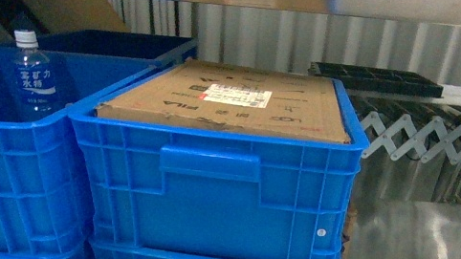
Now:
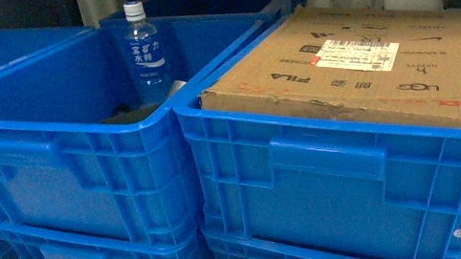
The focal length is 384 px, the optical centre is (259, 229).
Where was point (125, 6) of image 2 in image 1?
[17, 33]
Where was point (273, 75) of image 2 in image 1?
[165, 102]
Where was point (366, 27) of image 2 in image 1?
[246, 79]
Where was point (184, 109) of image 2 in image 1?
[79, 116]
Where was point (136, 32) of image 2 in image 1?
[26, 58]
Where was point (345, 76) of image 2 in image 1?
[228, 108]
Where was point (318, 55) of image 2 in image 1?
[206, 93]
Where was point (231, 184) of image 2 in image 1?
[123, 191]
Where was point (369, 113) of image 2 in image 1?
[246, 130]
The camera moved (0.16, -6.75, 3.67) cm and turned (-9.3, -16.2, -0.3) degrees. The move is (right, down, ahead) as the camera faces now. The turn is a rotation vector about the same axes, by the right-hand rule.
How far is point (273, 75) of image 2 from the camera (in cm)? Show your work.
Match in image 1: (165, 102)
Lens distortion: small
Without the rotation = (165, 102) rotated by (9.3, 16.2, 0.3) degrees = (274, 33)
Disparity in y = 33 - 75 = -42 px
Pixels from centre = 33 - 229 = -196 px
Depth = (focal length * move down - pixels from centre * move ahead) / disparity = (384 * (-6.75) - (-196) * 3.67) / (-42) = (-2592 - (-719.32)) / (-42) = -1872.68 / (-42) = 44.6 cm
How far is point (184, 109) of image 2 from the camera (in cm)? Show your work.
Match in image 1: (79, 116)
Lens distortion: small
Without the rotation = (79, 116) rotated by (9.3, 16.2, 0.3) degrees = (193, 57)
Disparity in y = 57 - 109 = -52 px
Pixels from centre = 57 - 229 = -172 px
Depth = (focal length * move down - pixels from centre * move ahead) / disparity = (384 * (-6.75) - (-172) * 3.67) / (-52) = (-2592 - (-631.24)) / (-52) = -1960.76 / (-52) = 37.7 cm
